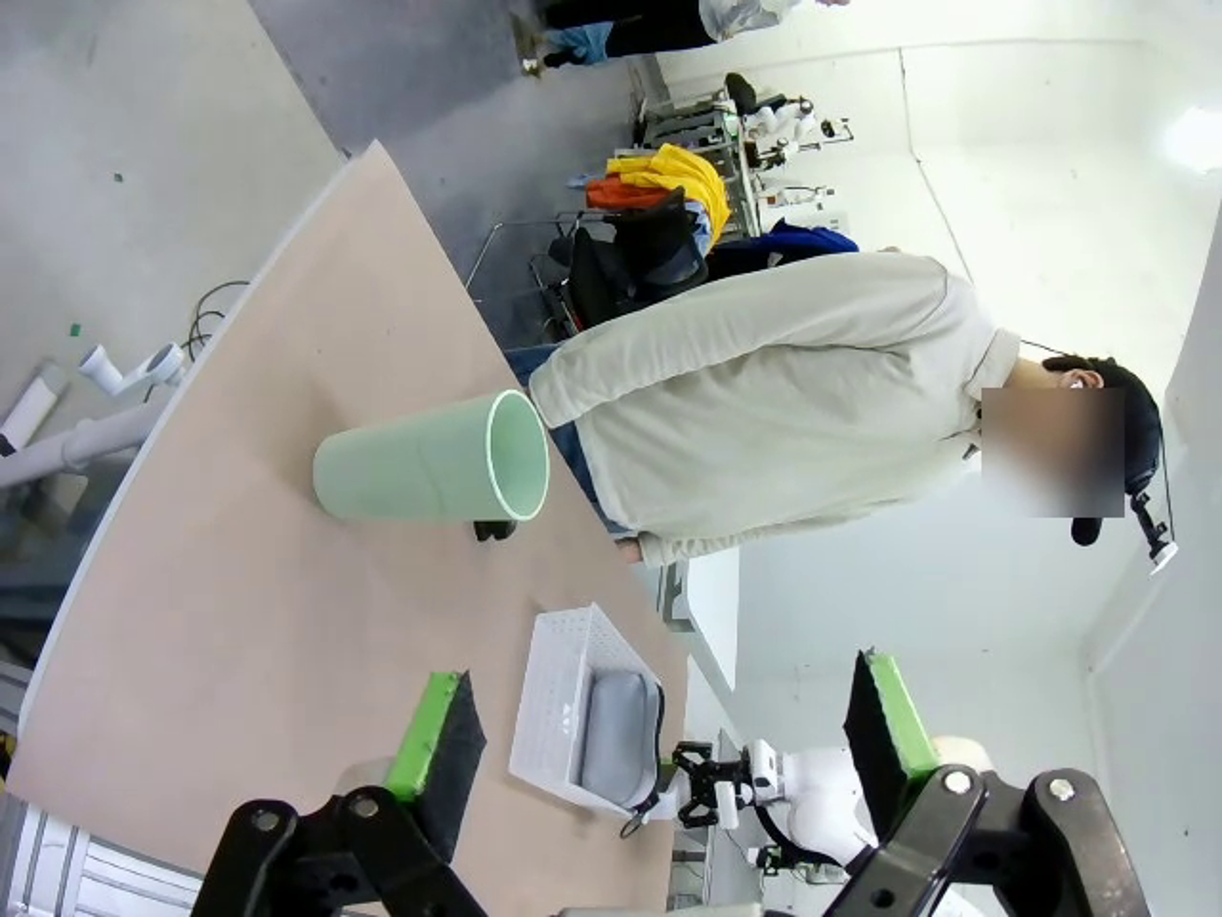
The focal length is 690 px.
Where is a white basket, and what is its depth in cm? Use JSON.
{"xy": [575, 644], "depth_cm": 76.5}
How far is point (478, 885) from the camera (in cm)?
60.8
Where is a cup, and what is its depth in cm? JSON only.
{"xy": [455, 463], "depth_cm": 42.3}
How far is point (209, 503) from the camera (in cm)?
38.1
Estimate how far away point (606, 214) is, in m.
2.773
